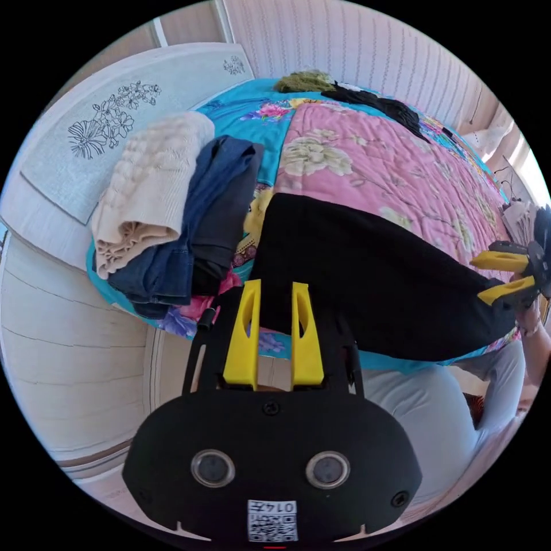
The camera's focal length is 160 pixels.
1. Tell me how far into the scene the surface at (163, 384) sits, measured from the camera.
888 millimeters
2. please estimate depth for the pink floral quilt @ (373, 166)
326 millimeters
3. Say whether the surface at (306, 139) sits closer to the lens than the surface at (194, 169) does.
No
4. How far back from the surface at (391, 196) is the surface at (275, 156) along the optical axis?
87 millimeters
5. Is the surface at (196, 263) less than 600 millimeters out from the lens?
Yes
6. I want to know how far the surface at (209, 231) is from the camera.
260 millimeters
